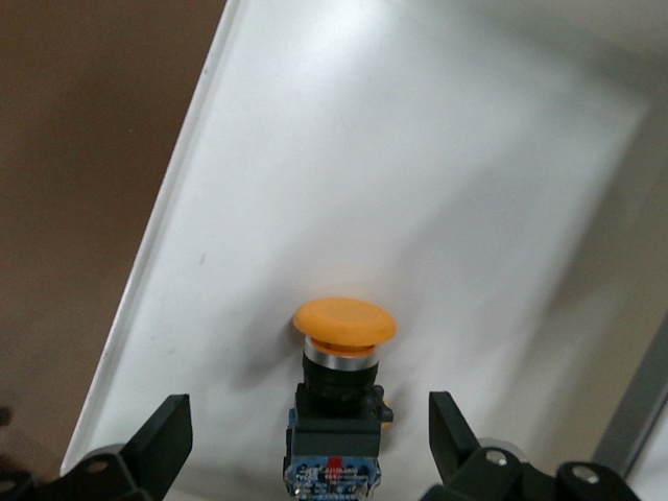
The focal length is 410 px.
Operator: does point column 519, row 222 sit further than 30 centimeters away from the lens
Robot: no
Operator: Please give distance of point column 304, row 46 from point column 260, row 468.
Robot: Around 18.7 centimeters, point to point.
Operator: Depth reading at point column 260, row 468?
Robot: 18.9 centimeters, roughly.
Operator: Depth reading at point column 349, row 259?
Robot: The camera is 17.3 centimeters from point column 349, row 259.
Operator: How far is point column 124, row 260 from where the picture was taken?
Robot: Estimated at 37.5 centimeters.
